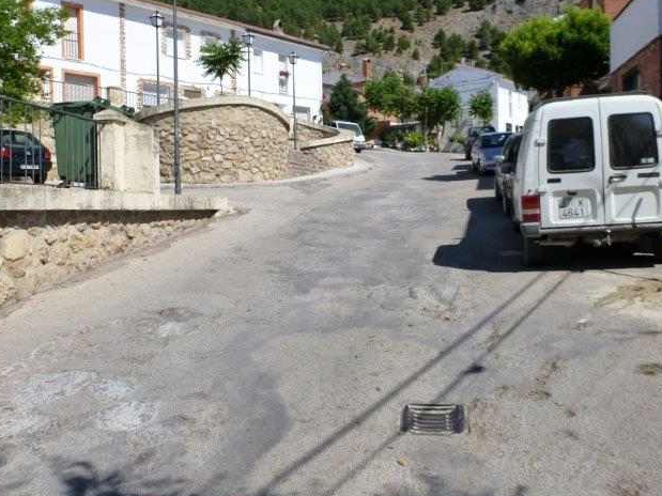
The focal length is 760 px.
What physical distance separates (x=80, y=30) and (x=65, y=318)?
29569 mm

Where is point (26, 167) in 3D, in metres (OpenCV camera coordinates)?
(-3.39, -0.90, 8.52)

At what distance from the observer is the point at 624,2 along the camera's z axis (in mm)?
27540

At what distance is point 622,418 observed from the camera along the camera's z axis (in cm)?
486

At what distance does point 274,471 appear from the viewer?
4497 mm

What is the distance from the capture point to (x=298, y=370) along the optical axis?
6.11 meters

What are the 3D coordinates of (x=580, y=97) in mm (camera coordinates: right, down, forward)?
(3048, -1838, 9172)

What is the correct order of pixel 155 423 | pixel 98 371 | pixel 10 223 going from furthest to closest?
1. pixel 10 223
2. pixel 98 371
3. pixel 155 423

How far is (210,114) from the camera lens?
76.2 feet

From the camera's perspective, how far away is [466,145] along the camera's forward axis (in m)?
33.6

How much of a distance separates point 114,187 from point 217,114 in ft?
43.5

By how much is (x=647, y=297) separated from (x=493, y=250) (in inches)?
138

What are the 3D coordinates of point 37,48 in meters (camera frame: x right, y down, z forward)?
(-9.60, -6.54, 24.95)

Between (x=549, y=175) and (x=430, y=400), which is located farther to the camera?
(x=549, y=175)

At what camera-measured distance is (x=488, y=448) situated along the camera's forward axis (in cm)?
461

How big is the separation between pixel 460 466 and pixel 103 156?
7.47m

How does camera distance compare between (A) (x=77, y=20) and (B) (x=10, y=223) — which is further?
(A) (x=77, y=20)

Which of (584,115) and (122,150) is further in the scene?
(122,150)

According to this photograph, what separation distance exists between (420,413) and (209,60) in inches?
1266

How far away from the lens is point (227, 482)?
4410mm

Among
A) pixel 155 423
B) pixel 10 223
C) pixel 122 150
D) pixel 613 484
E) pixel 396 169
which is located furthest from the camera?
pixel 396 169

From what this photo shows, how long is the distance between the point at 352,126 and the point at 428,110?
14.3m

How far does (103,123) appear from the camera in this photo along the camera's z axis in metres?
10.4
